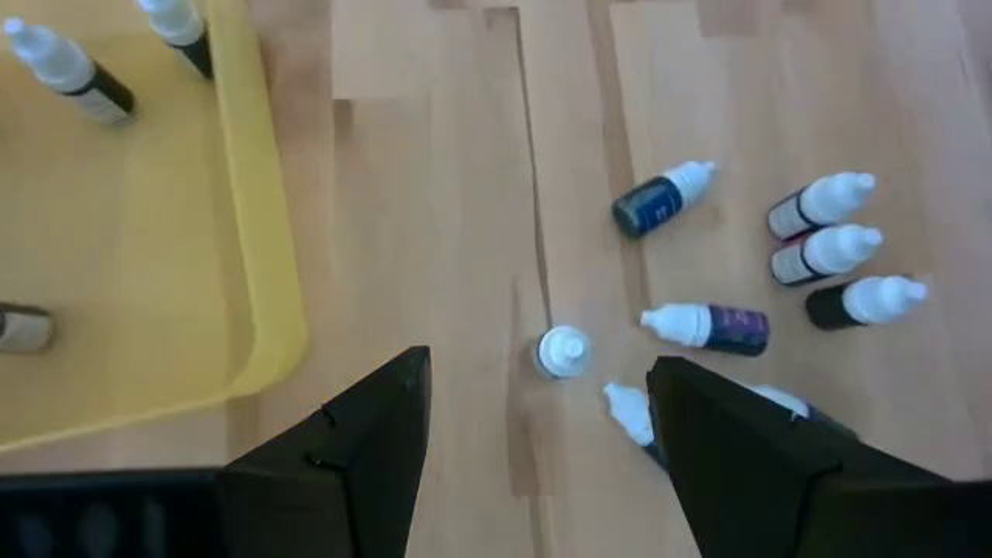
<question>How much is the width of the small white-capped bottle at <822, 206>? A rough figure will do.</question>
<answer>~2cm.</answer>
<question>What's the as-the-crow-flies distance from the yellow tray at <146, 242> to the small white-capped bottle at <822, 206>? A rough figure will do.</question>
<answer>~27cm.</answer>
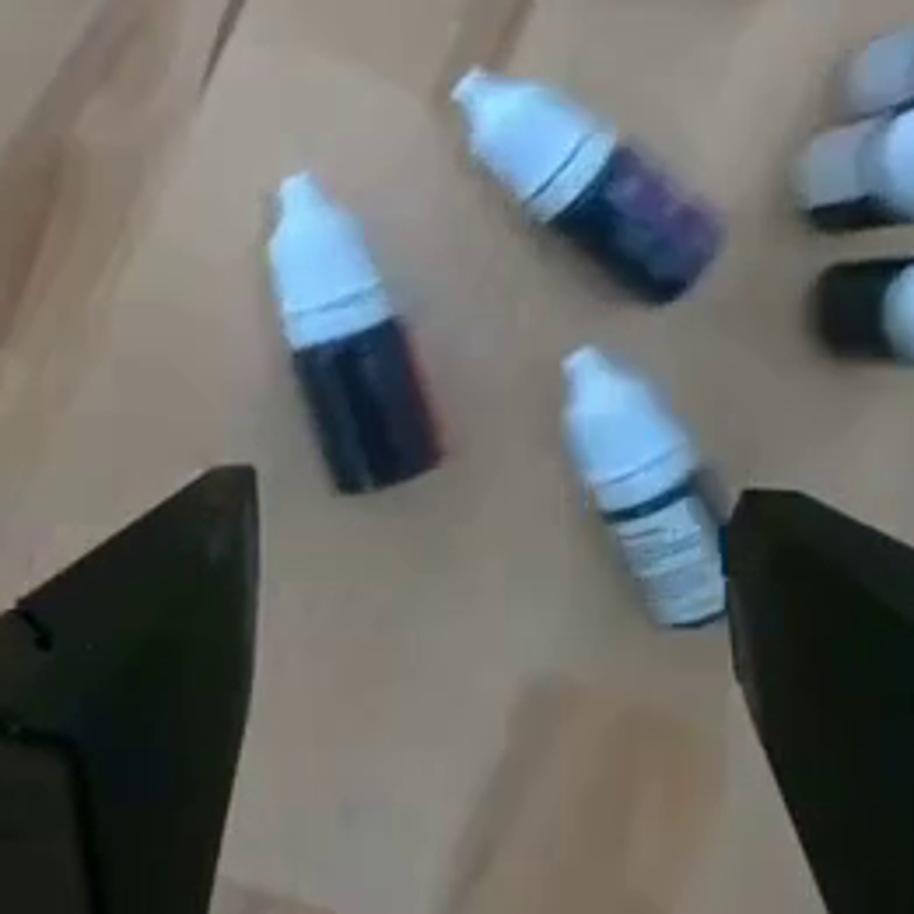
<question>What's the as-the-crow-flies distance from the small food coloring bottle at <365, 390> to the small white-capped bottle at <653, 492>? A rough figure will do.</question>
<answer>~5cm.</answer>
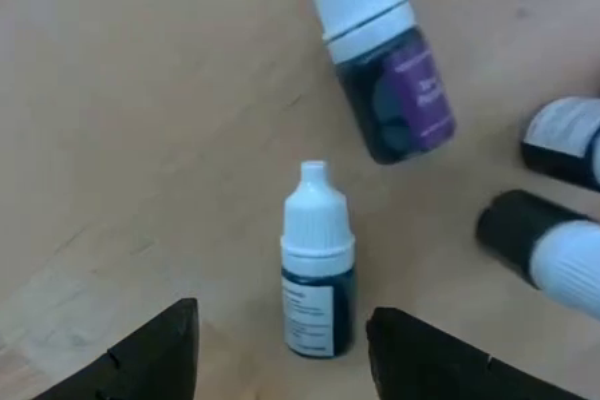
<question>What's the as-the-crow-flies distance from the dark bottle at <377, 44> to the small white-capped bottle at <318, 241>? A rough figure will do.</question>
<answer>~4cm.</answer>
